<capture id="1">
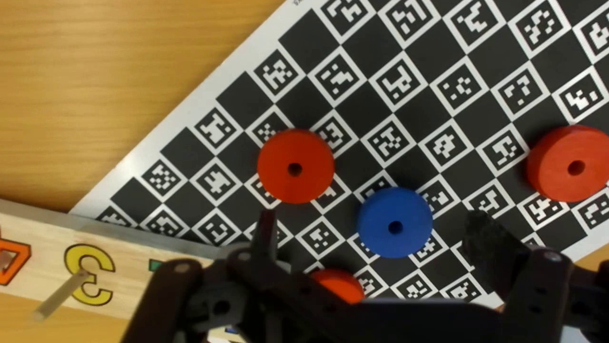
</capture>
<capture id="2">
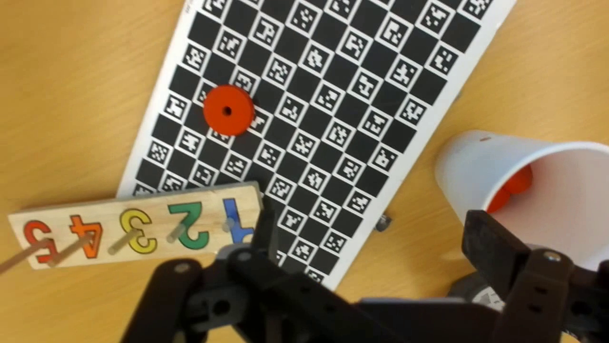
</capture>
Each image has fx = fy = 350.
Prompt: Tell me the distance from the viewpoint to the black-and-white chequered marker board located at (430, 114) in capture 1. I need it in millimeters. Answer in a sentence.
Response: Relative to the camera, the black-and-white chequered marker board located at (430, 114) in capture 1 sits at a depth of 165mm.

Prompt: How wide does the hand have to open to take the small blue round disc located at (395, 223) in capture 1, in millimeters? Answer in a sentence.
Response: The small blue round disc located at (395, 223) in capture 1 has a width of 37mm.

